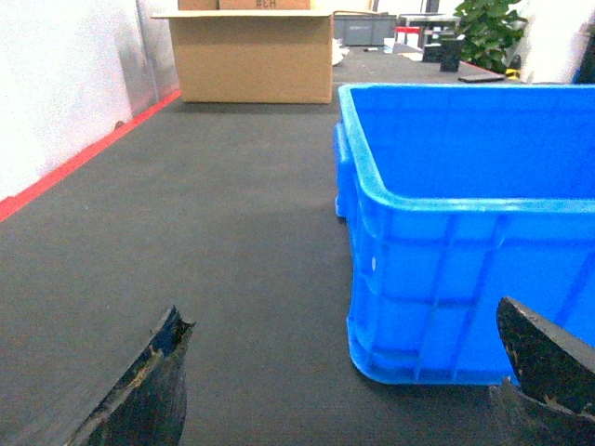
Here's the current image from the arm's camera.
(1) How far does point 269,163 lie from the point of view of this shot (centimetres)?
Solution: 72.7 cm
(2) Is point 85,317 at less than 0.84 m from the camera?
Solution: Yep
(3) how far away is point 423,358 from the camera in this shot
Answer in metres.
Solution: 0.286 m
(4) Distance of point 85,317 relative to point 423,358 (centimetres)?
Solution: 32.4 cm
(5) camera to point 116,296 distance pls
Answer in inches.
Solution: 15.8 in
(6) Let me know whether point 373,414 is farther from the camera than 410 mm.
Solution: Nope
